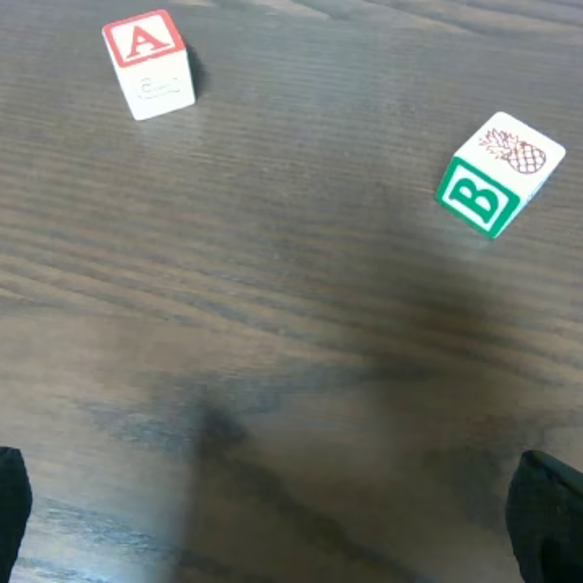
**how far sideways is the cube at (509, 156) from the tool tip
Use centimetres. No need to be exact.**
9 right

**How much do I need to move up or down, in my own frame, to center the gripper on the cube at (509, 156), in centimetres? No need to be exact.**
3 up

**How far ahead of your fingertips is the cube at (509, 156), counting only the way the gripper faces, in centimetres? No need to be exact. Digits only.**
12

